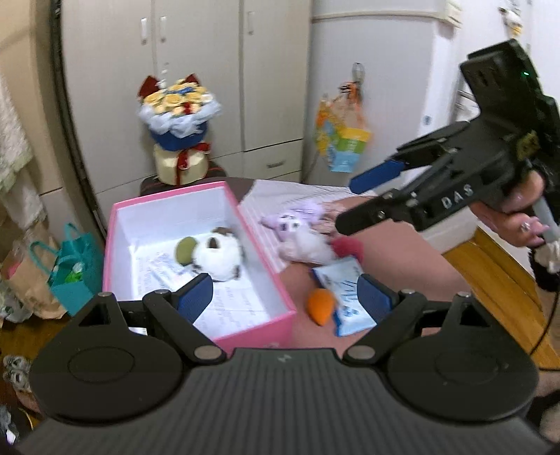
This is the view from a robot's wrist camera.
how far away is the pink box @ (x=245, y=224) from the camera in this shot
36.9 cm
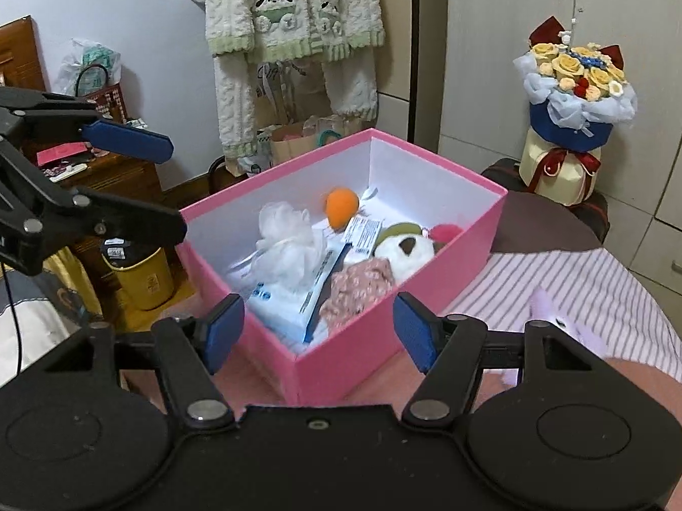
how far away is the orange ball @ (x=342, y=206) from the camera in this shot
47.0 cm
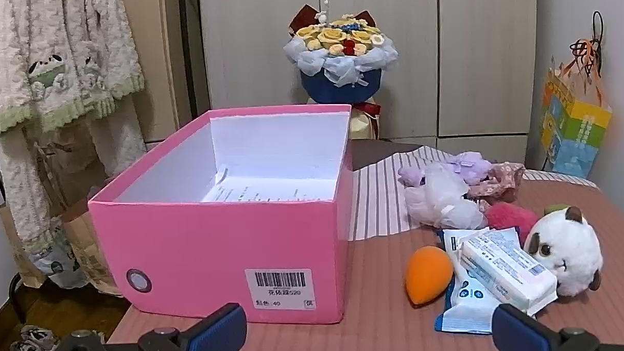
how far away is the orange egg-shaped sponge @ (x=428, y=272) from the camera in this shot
31.0 cm
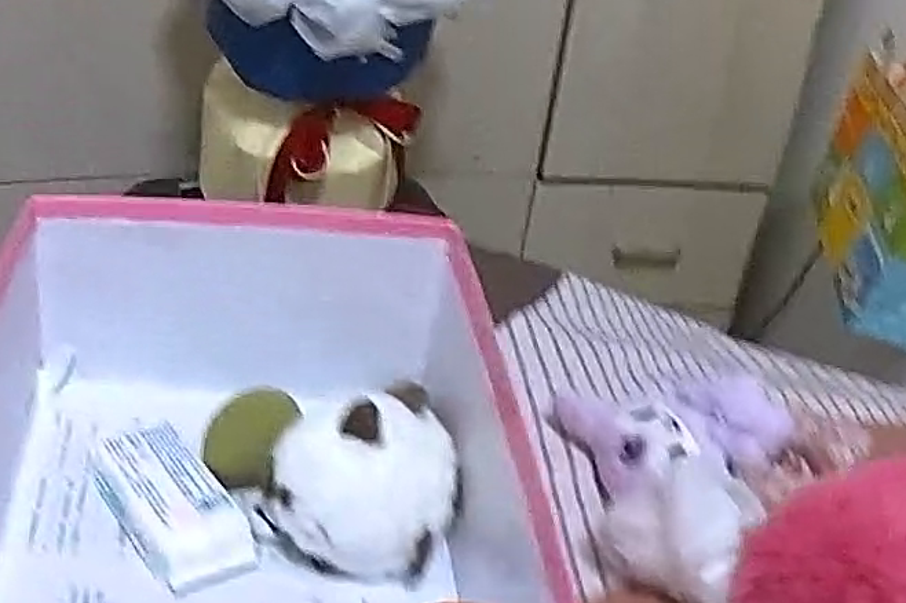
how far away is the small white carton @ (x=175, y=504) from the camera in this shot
42.1 cm
